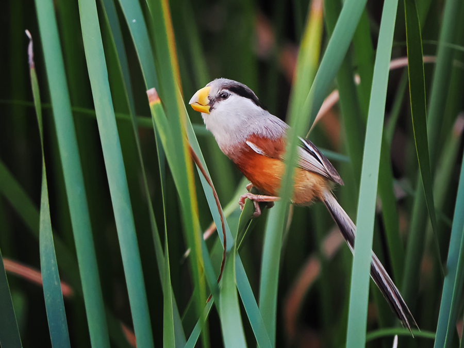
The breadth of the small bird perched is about 48 mm.
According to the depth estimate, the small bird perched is 186 mm from the camera.
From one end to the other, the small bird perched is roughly 167 mm.
